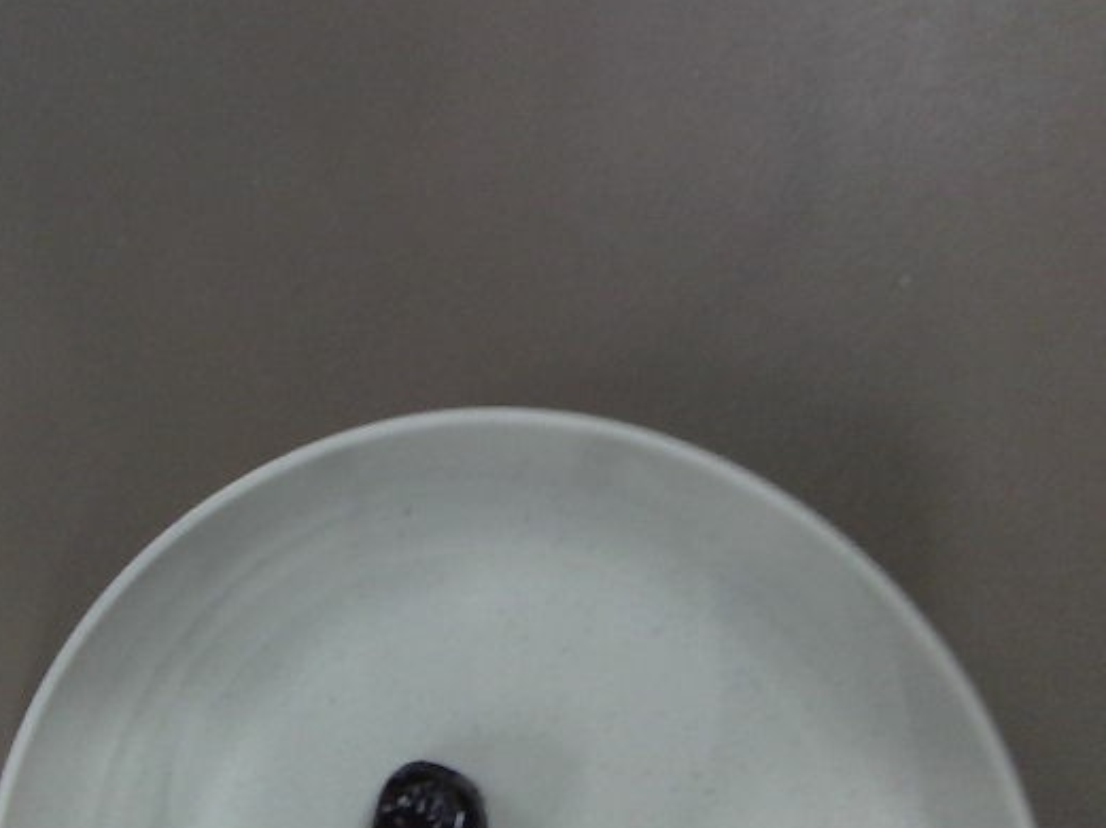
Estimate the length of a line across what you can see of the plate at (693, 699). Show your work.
True size: about 17.0 cm
Edges: (52, 668), (958, 668)
Size in pixels = 958 - 52 = 906 px
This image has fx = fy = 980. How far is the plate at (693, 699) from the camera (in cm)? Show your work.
Distance from the camera = focal length * true size / size in pixels = 980 * 17.0 / 906 = 18.4 cm
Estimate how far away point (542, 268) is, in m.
0.223
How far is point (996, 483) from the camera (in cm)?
20.4
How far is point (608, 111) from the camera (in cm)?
22.5
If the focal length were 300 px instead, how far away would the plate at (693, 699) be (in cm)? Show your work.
Distance from the camera = focal length * true size / size in pixels = 300 * 17.0 / 906 = 5.6 cm
